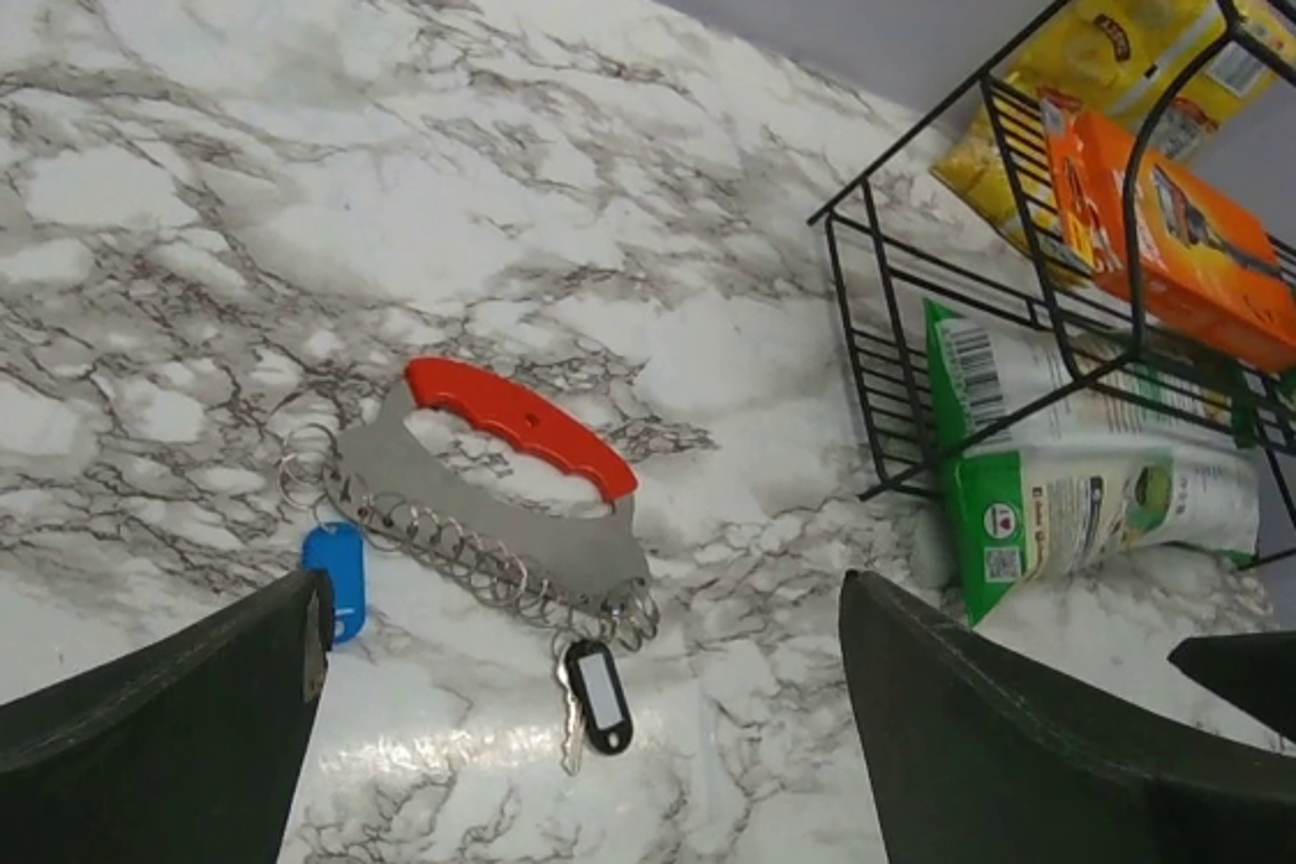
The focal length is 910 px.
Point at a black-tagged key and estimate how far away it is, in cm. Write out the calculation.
Pixel: (597, 687)
Endpoints: (582, 639), (617, 754)
Size in pixels = √((617 − 582)² + (754 − 639)²) = 120 px
Real size ≈ 4.9 cm
Distance from the camera = focal length × real size / size in pixels = 910 × 4.9 / 120 = 37.2 cm
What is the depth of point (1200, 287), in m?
0.460
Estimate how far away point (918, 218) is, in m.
0.669
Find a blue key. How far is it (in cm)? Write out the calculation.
Pixel: (333, 546)
Endpoints: (332, 525), (339, 643)
Size in pixels = √((339 − 332)² + (643 − 525)²) = 118 px
Real size ≈ 4.5 cm
Distance from the camera = focal length × real size / size in pixels = 910 × 4.5 / 118 = 34.7 cm
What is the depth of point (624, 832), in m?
0.362
